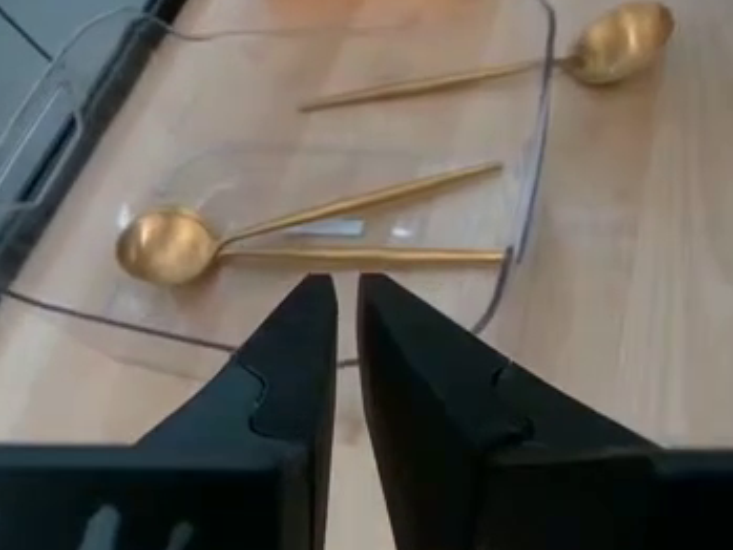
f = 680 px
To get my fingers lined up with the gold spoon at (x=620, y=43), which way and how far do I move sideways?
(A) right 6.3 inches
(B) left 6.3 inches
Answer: (A)
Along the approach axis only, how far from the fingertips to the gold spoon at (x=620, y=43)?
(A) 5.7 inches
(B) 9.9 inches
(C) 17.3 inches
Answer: (B)
